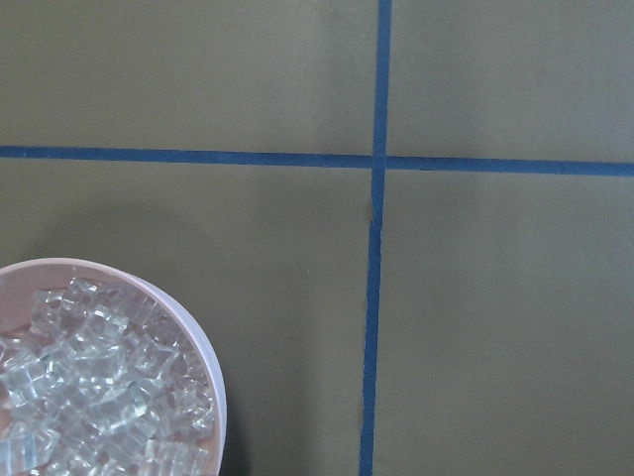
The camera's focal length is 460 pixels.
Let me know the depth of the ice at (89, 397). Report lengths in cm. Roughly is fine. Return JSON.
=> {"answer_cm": 30}
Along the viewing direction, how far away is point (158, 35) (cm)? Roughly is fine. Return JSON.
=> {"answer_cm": 37}
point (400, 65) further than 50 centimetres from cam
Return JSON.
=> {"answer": false}
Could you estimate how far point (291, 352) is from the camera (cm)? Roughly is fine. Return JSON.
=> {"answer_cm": 36}
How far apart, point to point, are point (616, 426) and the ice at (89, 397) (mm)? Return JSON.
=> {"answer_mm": 374}
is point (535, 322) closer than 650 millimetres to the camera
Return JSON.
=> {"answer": true}
